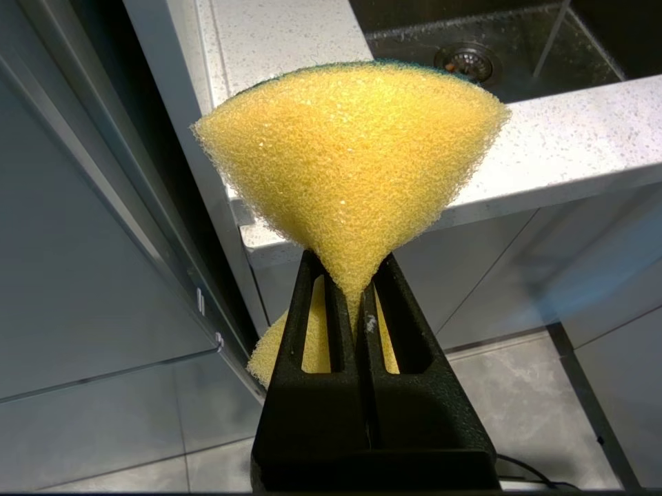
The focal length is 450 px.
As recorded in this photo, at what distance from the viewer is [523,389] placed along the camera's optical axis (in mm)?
978

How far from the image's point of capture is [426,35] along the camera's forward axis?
2.789 ft

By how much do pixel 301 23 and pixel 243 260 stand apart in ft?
0.93

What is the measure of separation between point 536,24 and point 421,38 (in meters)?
0.22

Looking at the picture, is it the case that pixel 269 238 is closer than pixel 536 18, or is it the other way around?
pixel 269 238

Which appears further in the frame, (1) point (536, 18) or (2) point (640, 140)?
(1) point (536, 18)

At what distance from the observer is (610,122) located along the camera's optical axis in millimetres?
446

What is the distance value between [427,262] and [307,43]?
0.28 m

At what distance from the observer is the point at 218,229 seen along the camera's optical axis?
36.5 cm

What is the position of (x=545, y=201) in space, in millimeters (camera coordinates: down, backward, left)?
(-44, -431, -202)

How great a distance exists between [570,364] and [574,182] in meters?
0.74

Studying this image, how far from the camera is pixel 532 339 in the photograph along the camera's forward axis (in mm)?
1028

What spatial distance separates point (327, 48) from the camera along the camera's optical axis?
1.590 ft

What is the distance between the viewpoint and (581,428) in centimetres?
94.8

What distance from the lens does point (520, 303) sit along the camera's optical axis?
781 millimetres

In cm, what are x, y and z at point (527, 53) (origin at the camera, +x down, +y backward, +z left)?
(-35.3, -82.9, -35.6)

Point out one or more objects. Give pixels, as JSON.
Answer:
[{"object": "sponge", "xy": [350, 159]}]
